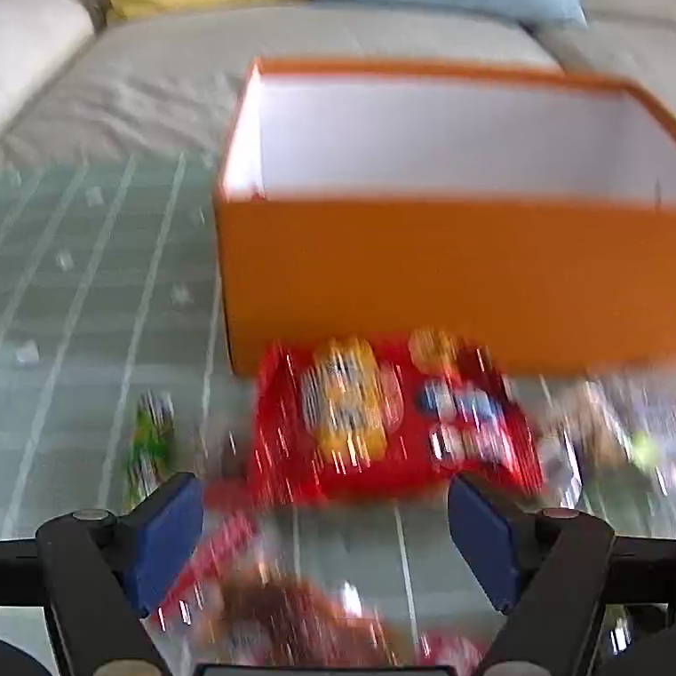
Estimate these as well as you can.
Sorting detections by x descending, would the orange box at pixel (545, 217) come before or after an object sitting exactly at the image centre?

before

Which side of the image, right or left, is farther from the orange box at pixel (545, 217)?

left

